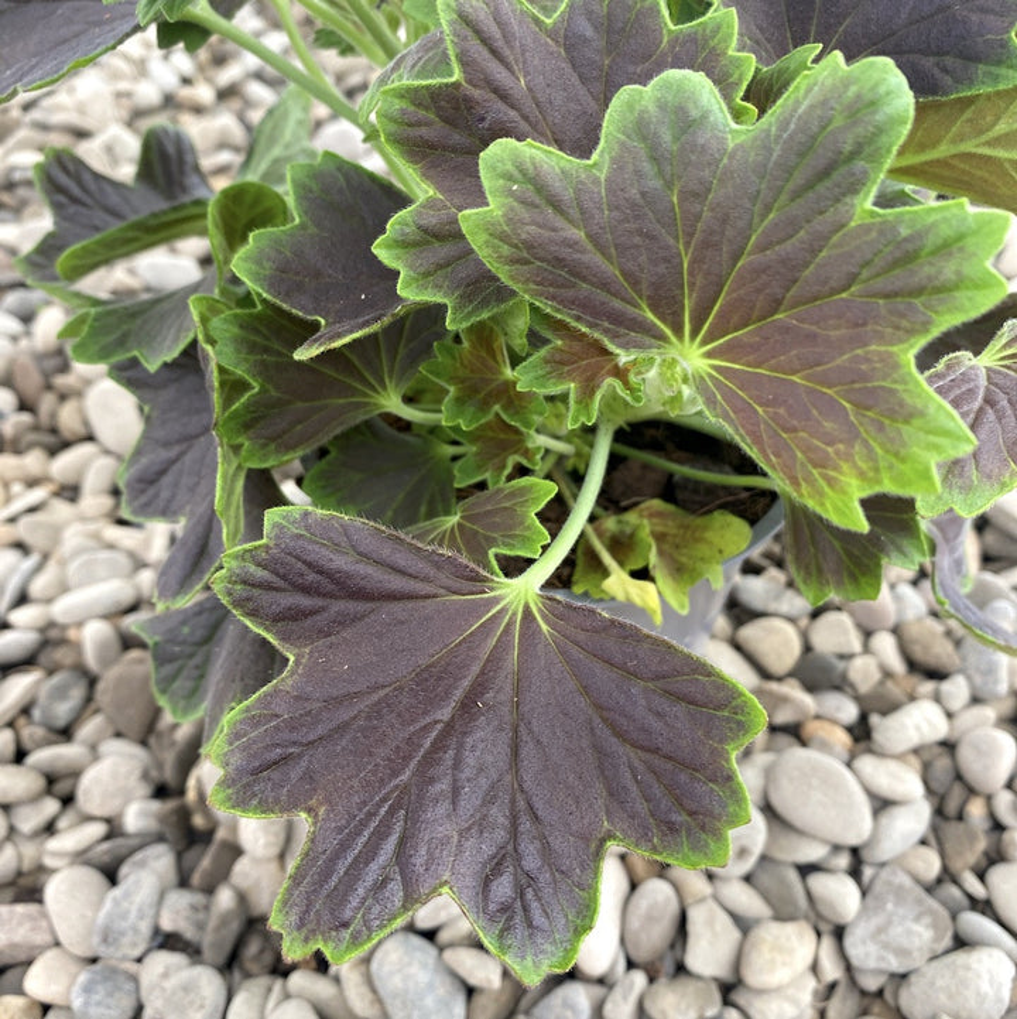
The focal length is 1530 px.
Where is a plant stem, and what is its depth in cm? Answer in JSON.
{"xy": [574, 515], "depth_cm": 27.6}
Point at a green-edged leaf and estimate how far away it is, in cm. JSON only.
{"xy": [462, 742], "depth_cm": 25.2}
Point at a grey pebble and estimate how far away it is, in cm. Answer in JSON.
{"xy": [896, 925], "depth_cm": 33.8}
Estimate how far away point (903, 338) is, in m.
0.220
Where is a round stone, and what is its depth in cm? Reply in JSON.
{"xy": [819, 796], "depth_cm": 35.4}
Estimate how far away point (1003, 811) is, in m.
0.357
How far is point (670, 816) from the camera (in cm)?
24.7
